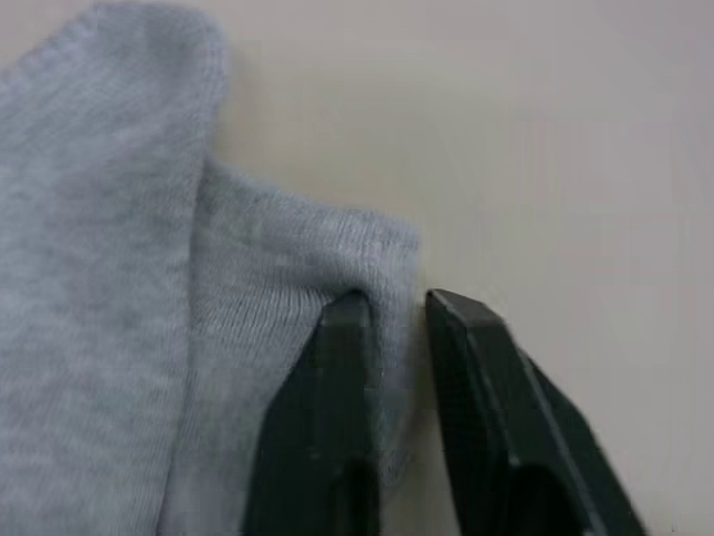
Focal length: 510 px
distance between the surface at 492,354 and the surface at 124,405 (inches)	2.4
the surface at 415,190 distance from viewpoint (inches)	4.3
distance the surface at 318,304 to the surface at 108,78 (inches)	2.7
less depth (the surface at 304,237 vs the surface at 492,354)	surface at 492,354
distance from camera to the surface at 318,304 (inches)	3.6
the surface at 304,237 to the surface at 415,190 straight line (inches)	1.1
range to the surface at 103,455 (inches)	3.2
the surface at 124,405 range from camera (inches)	3.3
